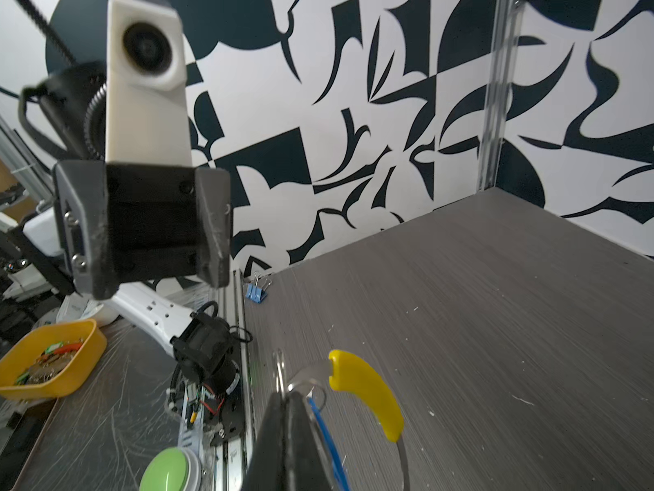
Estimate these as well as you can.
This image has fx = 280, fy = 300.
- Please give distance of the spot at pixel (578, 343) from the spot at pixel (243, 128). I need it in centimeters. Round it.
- 67 cm.
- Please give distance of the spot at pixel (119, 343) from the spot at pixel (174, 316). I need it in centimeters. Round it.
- 35 cm.
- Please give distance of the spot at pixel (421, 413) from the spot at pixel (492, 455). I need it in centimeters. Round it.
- 8 cm.
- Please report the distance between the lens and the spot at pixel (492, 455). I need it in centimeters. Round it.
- 37 cm.
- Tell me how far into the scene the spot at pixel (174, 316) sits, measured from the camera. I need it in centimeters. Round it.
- 41 cm.
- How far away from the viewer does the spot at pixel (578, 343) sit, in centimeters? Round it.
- 46 cm.
